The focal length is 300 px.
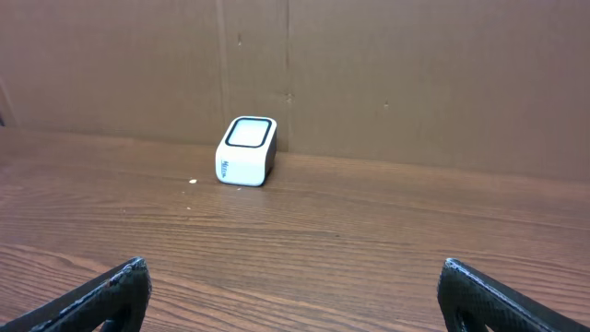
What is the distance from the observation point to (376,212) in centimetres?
45.2

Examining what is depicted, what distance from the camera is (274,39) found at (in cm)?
57.4

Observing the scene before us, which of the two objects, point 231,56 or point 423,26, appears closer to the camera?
point 423,26

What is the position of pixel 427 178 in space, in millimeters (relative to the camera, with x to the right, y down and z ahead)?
(250, 25, 552)

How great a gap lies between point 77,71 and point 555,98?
0.99 m

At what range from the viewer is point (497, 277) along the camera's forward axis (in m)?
0.34

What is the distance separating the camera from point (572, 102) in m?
0.50

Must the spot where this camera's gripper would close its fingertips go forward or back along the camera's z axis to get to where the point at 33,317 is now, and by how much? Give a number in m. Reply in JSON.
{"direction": "back", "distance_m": 0.036}

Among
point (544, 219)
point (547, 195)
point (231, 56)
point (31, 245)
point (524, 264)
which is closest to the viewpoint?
point (524, 264)

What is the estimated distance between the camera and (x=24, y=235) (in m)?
0.40

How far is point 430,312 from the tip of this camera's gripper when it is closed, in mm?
268

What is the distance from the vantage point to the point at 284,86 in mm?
606

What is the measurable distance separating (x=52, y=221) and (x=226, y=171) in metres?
0.26

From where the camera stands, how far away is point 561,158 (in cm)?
53.8

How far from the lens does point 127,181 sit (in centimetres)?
53.8

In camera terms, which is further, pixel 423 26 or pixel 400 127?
pixel 400 127

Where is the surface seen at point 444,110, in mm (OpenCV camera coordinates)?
(283, -101, 552)

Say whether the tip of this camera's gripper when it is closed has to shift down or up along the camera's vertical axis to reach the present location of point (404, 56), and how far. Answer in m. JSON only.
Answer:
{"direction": "up", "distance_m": 0.228}

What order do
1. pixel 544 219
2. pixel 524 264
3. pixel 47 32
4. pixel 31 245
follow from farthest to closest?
pixel 47 32
pixel 544 219
pixel 31 245
pixel 524 264

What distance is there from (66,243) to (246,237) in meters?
0.23

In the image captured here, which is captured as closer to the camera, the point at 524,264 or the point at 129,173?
the point at 524,264

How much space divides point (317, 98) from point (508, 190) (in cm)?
37.8

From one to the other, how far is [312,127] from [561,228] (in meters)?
0.43

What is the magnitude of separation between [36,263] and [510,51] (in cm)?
74.7

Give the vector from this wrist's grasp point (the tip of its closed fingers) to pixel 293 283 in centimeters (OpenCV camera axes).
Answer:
(0.2, 9.6, 23.3)

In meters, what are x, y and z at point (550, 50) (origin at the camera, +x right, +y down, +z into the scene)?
(0.418, -0.185, 0.479)

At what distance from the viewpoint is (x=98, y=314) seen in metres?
0.07
